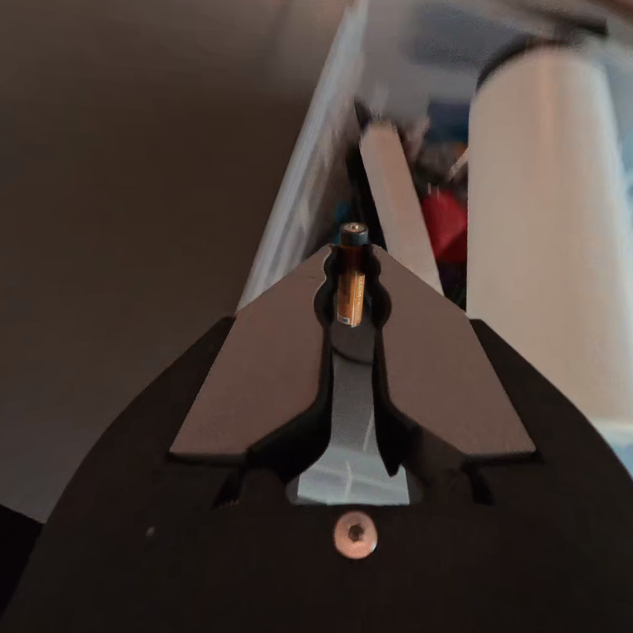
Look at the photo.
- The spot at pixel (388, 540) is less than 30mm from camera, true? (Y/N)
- N
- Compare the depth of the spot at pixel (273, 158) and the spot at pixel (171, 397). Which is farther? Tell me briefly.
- I'd go with the spot at pixel (273, 158).
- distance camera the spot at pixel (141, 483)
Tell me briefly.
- That's 65mm.
